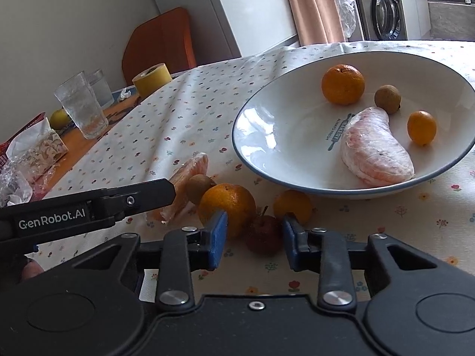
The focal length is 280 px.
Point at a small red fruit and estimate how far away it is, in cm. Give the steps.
Location: (264, 235)
Opposite edges: (257, 254), (275, 217)
Span in pixels = √((275 - 257)² + (254 - 217)²) = 41 px
True span ≈ 2.5 cm
Distance from the camera = focal length · true span / span in pixels = 280 · 2.5 / 41 = 17.1 cm
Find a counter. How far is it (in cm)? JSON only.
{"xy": [472, 222], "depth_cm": 12.6}
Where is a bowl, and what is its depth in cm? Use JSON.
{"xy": [267, 143], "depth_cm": 23.2}
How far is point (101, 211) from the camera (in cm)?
12.3
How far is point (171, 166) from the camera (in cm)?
28.7
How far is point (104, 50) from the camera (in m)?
1.122
